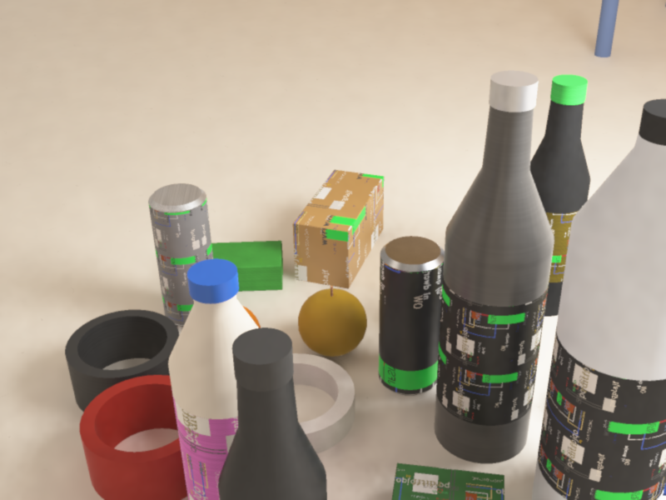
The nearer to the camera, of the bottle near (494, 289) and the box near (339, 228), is the bottle.
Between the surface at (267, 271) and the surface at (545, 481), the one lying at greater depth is the surface at (267, 271).
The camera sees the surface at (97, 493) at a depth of 64.4 cm.
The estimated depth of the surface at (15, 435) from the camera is 70.0 cm.
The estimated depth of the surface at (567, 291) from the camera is 52.3 cm.
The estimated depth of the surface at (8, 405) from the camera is 73.2 cm.
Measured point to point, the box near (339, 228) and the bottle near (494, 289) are 29.1 cm apart.
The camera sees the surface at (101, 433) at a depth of 66.0 cm.
